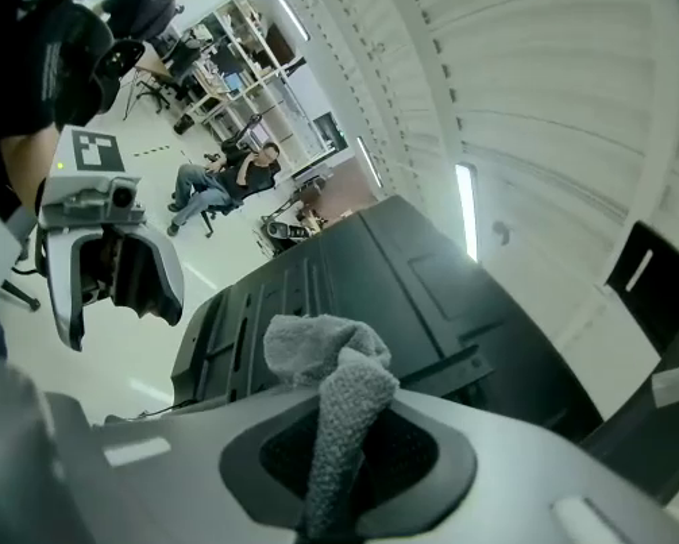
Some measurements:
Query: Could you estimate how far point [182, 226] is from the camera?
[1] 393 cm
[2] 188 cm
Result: 2
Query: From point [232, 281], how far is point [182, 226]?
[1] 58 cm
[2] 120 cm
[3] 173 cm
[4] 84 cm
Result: 4
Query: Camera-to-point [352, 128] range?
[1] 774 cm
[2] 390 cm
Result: 2
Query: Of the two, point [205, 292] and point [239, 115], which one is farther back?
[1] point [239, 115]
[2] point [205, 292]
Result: 1
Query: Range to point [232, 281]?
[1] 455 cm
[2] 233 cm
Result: 2
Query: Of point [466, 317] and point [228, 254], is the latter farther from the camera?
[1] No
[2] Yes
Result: 2
